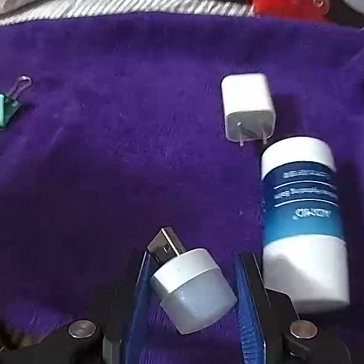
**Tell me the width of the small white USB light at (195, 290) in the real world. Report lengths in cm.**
2.2 cm

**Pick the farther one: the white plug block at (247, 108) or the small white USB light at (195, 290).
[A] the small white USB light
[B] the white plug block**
B

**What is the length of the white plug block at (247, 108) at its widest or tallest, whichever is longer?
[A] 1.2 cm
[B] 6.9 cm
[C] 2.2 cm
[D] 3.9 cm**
D

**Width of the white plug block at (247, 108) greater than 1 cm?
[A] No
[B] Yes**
B

